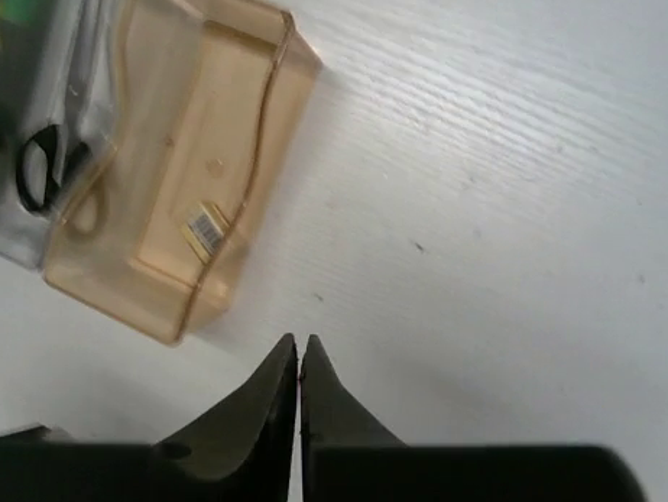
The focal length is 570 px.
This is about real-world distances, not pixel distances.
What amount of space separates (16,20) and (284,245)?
0.632 feet

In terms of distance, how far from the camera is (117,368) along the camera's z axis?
0.348 m

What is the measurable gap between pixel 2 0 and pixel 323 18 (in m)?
0.170

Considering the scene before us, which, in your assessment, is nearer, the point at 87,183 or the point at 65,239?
the point at 87,183

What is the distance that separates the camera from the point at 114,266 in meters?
0.342

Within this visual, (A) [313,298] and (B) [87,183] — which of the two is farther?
(A) [313,298]

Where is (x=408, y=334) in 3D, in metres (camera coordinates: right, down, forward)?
(0.040, 0.046, 0.308)

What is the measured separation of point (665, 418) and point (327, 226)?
7.88 inches

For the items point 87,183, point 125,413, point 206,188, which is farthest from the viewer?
point 125,413

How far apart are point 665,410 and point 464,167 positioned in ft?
0.523

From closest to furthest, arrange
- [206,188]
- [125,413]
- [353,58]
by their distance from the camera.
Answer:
1. [353,58]
2. [206,188]
3. [125,413]

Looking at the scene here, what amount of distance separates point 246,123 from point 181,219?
0.220 ft

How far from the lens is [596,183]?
11.12 inches

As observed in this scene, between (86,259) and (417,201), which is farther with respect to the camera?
(86,259)

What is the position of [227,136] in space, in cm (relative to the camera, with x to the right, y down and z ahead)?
(-6.0, -6.4, 32.1)

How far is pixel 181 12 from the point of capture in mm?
320

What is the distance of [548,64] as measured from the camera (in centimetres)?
28.4

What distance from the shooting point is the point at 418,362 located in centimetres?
30.8

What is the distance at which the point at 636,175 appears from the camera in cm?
27.8

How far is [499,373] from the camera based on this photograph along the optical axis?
299 millimetres

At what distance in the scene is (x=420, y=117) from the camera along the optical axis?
299 millimetres

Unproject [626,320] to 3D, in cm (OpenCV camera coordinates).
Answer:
(14.7, 3.5, 28.3)

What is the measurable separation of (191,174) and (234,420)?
258 millimetres
